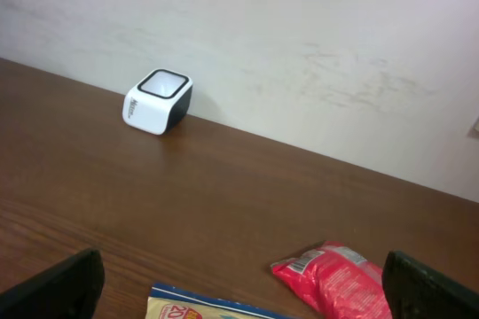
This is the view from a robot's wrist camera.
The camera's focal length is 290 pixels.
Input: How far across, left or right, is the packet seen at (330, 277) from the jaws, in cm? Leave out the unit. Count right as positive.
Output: +8.5
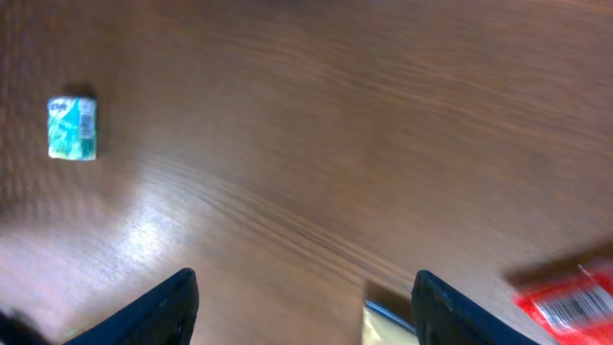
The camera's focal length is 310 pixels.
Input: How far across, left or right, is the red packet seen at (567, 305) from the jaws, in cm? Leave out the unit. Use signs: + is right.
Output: +18.9
